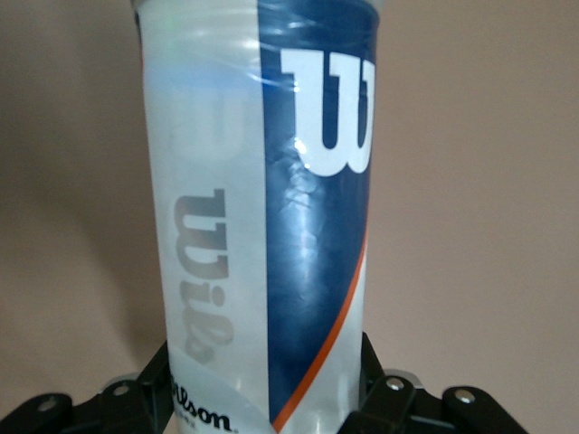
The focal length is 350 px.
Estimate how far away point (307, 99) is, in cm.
9.1
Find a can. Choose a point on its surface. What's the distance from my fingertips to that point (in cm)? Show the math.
Where the fingertips would meet: pixel (268, 345), depth ≈ 16.4 cm
Can: pixel (262, 208), depth ≈ 9.5 cm
Forward = object depth - fingertip depth = 9.5 - 16.4 = -6.9 cm
Right of the fingertips ≈ 0.3 cm
Down from the fingertips ≈ -6.2 cm
Straight-line distance = √(forward² + right² + down²) = √((-6.9)² + 0.3² + (-6.2)²) = 9.3 cm
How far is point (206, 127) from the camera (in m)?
0.092
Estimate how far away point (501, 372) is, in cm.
31.8
